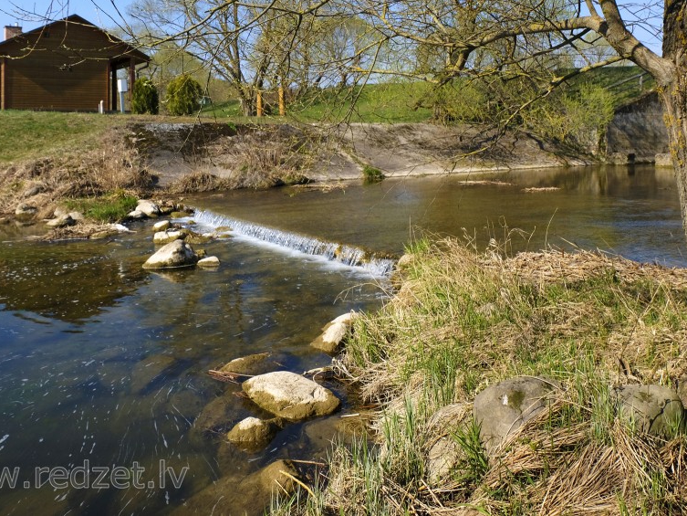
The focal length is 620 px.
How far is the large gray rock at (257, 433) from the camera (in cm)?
428.9
